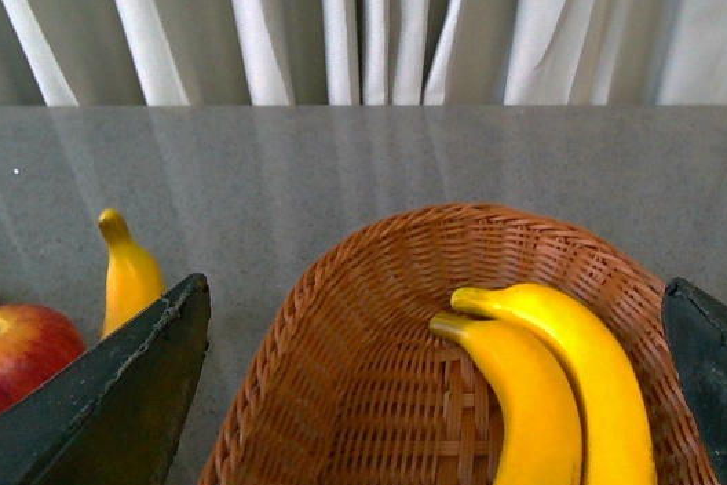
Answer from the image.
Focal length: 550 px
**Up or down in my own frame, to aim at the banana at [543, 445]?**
Down, as the camera sees it.

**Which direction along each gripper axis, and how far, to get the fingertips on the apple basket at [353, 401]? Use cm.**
3.1 cm left, 21.6 cm down and 14.0 cm forward, relative to the hand.

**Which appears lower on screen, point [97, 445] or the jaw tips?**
Point [97, 445] is lower in the shot.

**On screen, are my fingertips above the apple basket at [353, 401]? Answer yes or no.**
Yes.

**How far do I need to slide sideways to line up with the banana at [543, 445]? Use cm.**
For the banana at [543, 445]: 6.4 cm right.

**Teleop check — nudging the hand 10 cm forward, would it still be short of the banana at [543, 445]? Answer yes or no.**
No

